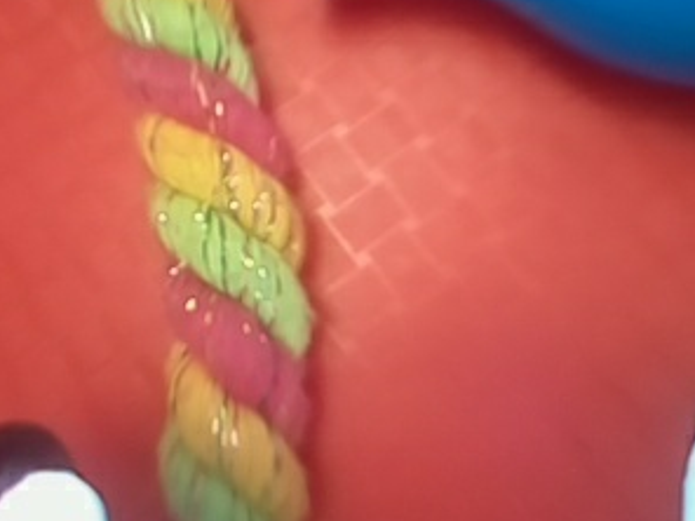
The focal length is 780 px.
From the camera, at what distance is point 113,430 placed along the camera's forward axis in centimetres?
11.1

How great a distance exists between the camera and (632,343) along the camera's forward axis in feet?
0.346

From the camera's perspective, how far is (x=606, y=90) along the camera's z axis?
0.351 ft

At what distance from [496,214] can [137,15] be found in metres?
0.055

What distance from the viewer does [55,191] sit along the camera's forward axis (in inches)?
4.43

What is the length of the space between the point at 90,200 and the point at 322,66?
3.8 cm

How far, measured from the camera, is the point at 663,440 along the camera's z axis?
10.5cm

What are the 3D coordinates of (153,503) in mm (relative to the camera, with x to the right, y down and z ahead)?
(-26, 33, 109)

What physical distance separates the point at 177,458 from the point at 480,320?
4.3 cm

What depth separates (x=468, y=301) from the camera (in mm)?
107

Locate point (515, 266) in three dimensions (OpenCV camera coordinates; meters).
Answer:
(0.023, 0.001, 0.107)

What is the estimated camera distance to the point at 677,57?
0.090m

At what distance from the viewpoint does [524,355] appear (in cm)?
10.7

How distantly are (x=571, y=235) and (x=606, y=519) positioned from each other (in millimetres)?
38

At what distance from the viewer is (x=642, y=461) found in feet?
0.345

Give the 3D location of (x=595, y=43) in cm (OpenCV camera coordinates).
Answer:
(3.1, -2.7, 9.3)

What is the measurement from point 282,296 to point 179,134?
25 mm

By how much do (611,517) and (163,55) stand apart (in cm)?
8.5
